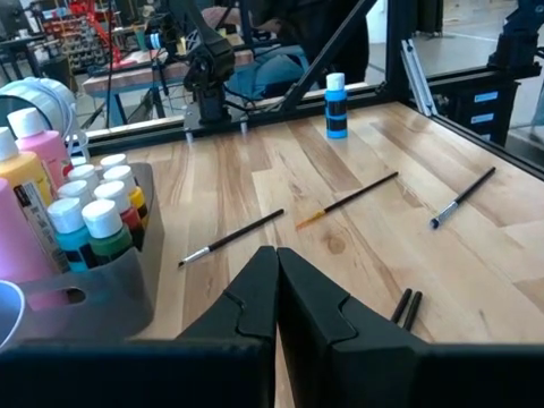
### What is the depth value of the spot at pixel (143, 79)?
Estimated at 162.4 cm.

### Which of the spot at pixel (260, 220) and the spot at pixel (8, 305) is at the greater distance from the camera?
My answer is the spot at pixel (260, 220).

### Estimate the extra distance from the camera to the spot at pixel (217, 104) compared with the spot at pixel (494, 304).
40.7 cm behind.

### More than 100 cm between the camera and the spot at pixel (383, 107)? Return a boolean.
False

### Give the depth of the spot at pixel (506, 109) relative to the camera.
Somewhere near 76.7 cm.

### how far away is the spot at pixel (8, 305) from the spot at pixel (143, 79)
Around 164.0 cm.

